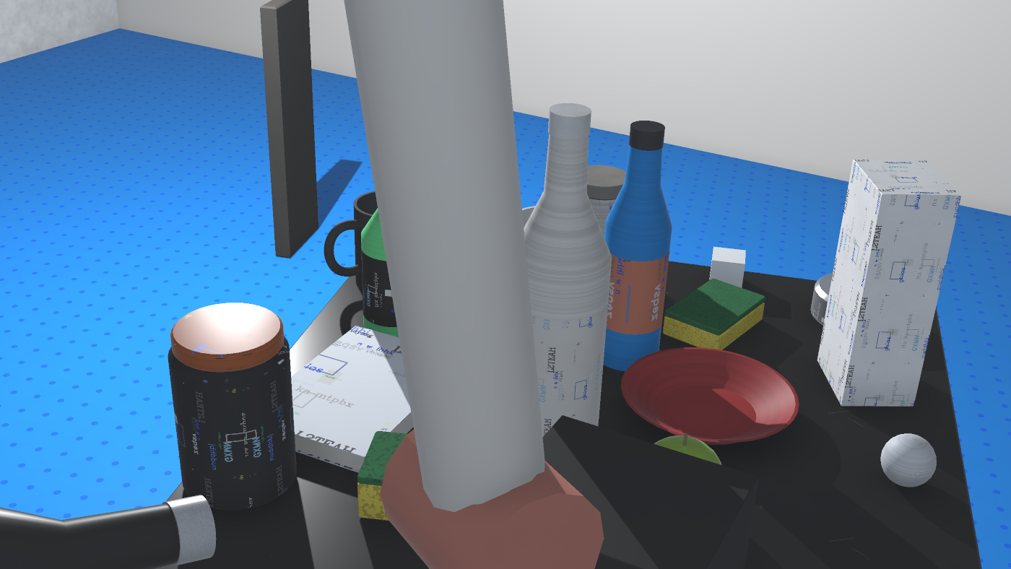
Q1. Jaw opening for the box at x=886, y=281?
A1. about 9.7cm

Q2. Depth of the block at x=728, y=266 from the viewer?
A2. about 124.3cm

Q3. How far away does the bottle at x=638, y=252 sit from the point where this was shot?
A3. about 104.7cm

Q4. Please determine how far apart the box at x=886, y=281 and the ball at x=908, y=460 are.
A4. about 15.9cm

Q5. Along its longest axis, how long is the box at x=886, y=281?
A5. about 22.1cm

